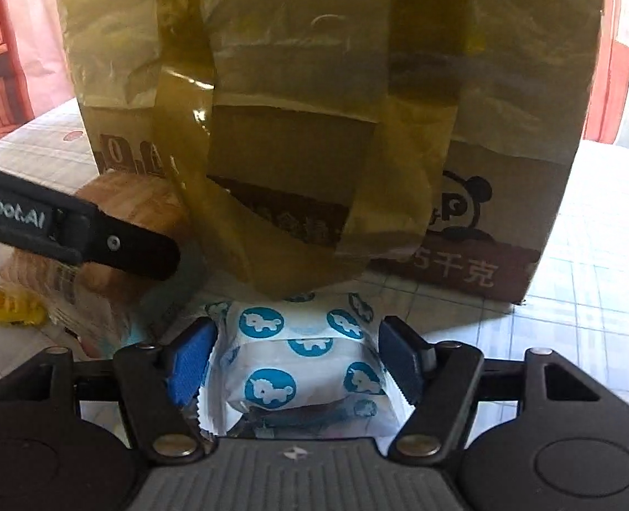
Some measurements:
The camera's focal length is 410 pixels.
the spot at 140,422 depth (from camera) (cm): 6.2
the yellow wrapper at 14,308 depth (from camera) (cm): 18.4
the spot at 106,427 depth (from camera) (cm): 13.4
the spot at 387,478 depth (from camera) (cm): 5.2
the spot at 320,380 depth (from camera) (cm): 11.9
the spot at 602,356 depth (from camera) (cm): 15.7
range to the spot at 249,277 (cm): 15.8
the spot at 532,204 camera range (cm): 14.9
